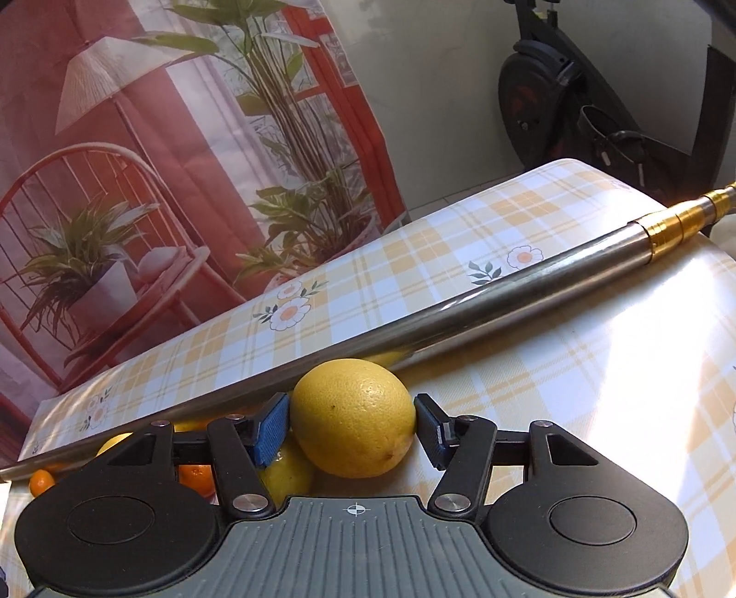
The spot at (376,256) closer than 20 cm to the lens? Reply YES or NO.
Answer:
NO
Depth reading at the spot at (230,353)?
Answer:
28.3 cm
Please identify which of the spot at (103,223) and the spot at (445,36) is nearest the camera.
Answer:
the spot at (103,223)
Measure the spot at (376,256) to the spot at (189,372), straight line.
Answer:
20.0 cm
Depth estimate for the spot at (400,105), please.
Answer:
99.1 cm
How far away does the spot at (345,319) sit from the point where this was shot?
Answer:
25.2 cm
